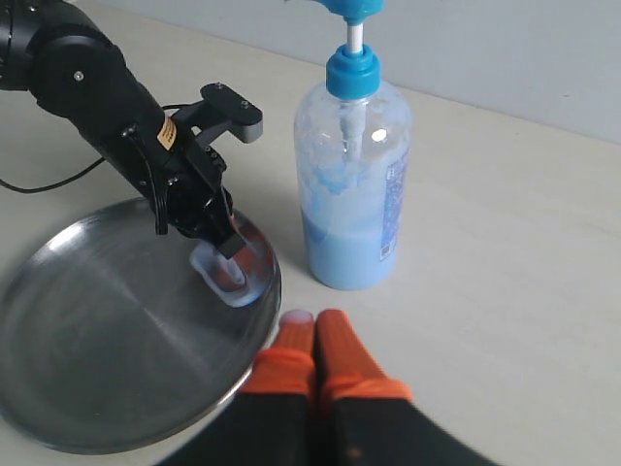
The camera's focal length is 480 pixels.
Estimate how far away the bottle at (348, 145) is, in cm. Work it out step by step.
Actual size ≈ 8.6 cm
Edge pixels: (294, 145), (409, 145)
Apparent size = 409 − 294 = 115 px
Distance = focal length × actual size ÷ apparent size = 480 × 8.6 ÷ 115 = 35.9 cm
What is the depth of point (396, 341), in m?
0.417
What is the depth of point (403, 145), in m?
0.349
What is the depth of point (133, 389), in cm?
40.0
